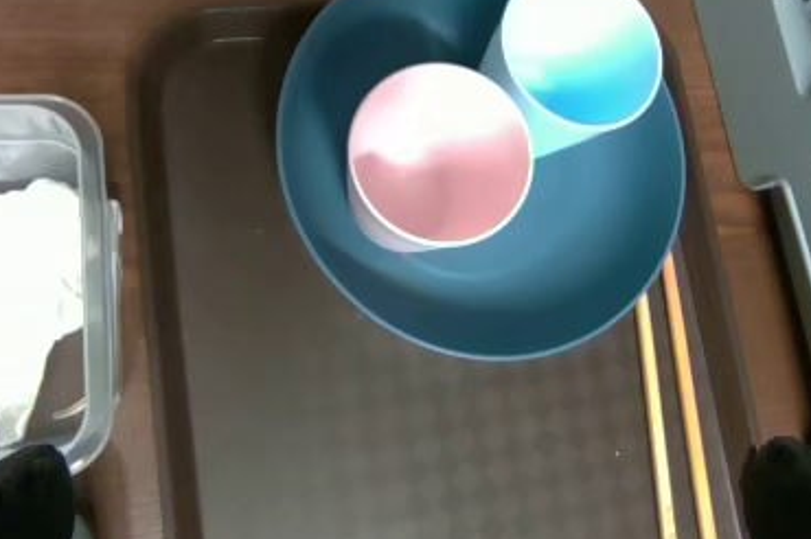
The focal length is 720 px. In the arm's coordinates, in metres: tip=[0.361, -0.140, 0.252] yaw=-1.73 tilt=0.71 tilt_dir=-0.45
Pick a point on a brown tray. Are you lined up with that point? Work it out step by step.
Brown tray: pixel (402, 480)
Where the gripper would land if it went straight down: (277, 412)
Error right in the image: about 0.061 m
Error up in the image: about -0.033 m
Image right, in the arm's axes = (cos(yaw), sin(yaw)) = (cos(-1.73), sin(-1.73)) = (-0.159, -0.987)
Image up, in the arm's axes = (-sin(yaw), cos(yaw)) = (0.987, -0.159)
Move = error right * image right + error up * image up = 0.061 * (-0.159, -0.987) + (-0.033) * (0.987, -0.159) = (-0.042, -0.055) m
New position = tip + move = (0.361, -0.140) + (-0.042, -0.055) = (0.319, -0.195) m
Length of the move = sqrt((-0.042)^2 + (-0.055)^2) = 0.069 m
Lined up (within 0.02 m)? 0.069 >= 0.02, so no
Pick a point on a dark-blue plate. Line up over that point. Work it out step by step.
Dark-blue plate: pixel (509, 299)
Where the gripper would land if it went straight down: (277, 412)
Error right in the image: about 0.114 m
Error up in the image: about 0.056 m
Image right, in the arm's axes = (cos(yaw), sin(yaw)) = (cos(-1.73), sin(-1.73)) = (-0.159, -0.987)
Image up, in the arm's axes = (-sin(yaw), cos(yaw)) = (0.987, -0.159)
Move = error right * image right + error up * image up = 0.114 * (-0.159, -0.987) + 0.056 * (0.987, -0.159) = (0.037, -0.121) m
New position = tip + move = (0.361, -0.140) + (0.037, -0.121) = (0.398, -0.261) m
Length of the move = sqrt(0.037^2 + (-0.121)^2) = 0.127 m
Lined up already (within 0.02 m)? 0.127 >= 0.02, so no
